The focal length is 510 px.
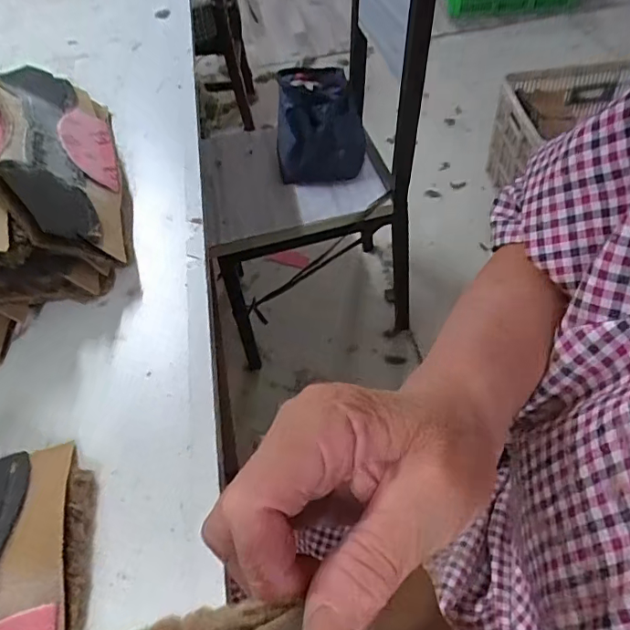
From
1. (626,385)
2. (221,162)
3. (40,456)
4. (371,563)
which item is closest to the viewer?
(371,563)

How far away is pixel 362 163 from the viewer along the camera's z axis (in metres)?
1.003

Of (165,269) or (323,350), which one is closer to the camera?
(165,269)

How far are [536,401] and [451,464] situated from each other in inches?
5.85

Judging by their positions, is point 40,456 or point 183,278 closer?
point 40,456

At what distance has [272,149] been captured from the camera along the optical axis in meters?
1.032

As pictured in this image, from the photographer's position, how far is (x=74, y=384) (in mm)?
411

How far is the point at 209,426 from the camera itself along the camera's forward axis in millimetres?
382

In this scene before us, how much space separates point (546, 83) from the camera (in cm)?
147.4

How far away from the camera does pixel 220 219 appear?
963mm

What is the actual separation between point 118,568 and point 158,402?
0.121 m

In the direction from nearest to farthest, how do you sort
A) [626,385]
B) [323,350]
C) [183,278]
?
1. [626,385]
2. [183,278]
3. [323,350]

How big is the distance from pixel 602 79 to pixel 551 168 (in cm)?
158.7

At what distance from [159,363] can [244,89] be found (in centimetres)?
160.7

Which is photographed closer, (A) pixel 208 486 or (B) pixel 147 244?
(A) pixel 208 486

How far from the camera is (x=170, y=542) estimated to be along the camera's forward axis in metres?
0.331

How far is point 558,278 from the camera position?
11.85 inches

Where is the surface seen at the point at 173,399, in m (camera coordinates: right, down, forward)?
(-0.111, 0.066, 0.401)

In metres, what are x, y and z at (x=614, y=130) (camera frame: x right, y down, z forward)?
(0.153, -0.094, 0.260)

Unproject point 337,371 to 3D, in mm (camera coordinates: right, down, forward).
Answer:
(56, 141, 1289)

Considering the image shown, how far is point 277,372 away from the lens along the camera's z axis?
117.2cm

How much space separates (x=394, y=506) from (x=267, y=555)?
0.042 metres

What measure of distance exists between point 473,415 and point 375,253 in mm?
1280
